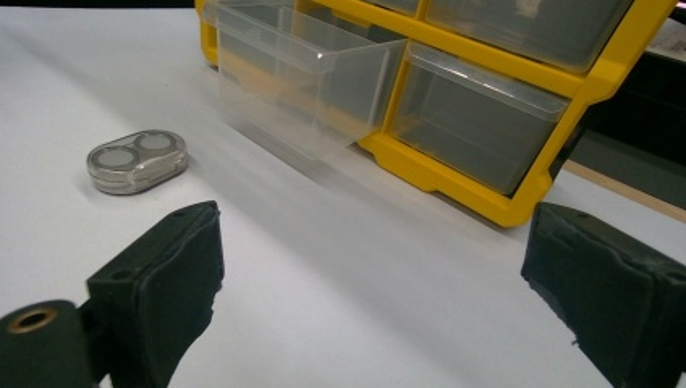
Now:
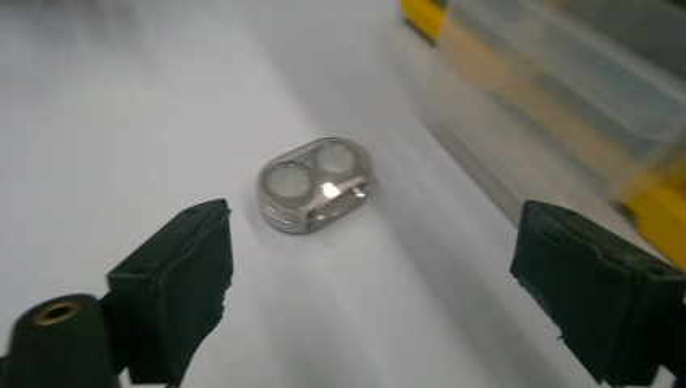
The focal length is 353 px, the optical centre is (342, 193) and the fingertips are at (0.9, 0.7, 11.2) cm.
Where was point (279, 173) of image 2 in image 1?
[106, 154]
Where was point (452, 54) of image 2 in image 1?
[232, 73]
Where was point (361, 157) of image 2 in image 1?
[177, 141]
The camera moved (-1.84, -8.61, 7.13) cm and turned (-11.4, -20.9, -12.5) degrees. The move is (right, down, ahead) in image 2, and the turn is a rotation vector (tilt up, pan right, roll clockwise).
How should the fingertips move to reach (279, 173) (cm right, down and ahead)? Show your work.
Same point in image 1: (106, 154)
Lens distortion: small
Corrected for the turn = (106, 154) rotated by (11.4, 20.9, 12.5) degrees = (273, 59)
Parallax in y = 59 - 173 = -114 px
Pixels from centre = 59 - 193 = -134 px
Depth = (focal length * move down - pixels from centre * move ahead) / parallax = (353 * (-8.61) - (-134) * 7.13) / (-114) = (-3039.33 - (-955.42)) / (-114) = -2083.91 / (-114) = 18.3 cm
Right of the camera = (x - centre x) * depth / focal length = (279 - 342) * 18.3 / 353 = -3.3 cm
Down from the camera = (y - centre y) * depth / focal length = (173 - 193) * 18.3 / 353 = -1.0 cm
Offset = (right, down, depth) - fingertips = (-3.3, -1.0, 18.3) - (0.9, 0.7, 11.2) = (-4.2, -1.7, 7.1) cm
Would closing now pinch that exact spot? no
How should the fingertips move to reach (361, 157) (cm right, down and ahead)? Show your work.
Same point in image 1: (177, 141)
Lens distortion: small
Corrected for the turn = (177, 141) rotated by (11.4, 20.9, 12.5) degrees = (333, 54)
Parallax in y = 54 - 157 = -103 px
Pixels from centre = 54 - 193 = -139 px
Depth = (focal length * move down - pixels from centre * move ahead) / parallax = (353 * (-8.61) - (-139) * 7.13) / (-103) = (-3039.33 - (-991.07)) / (-103) = -2048.26 / (-103) = 19.9 cm
Right of the camera = (x - centre x) * depth / focal length = (361 - 342) * 19.9 / 353 = 1.1 cm
Down from the camera = (y - centre y) * depth / focal length = (157 - 193) * 19.9 / 353 = -2.0 cm
Offset = (right, down, depth) - fingertips = (1.1, -2.0, 19.9) - (0.9, 0.7, 11.2) = (0.2, -2.7, 8.7) cm
Would closing now pinch that exact spot? no
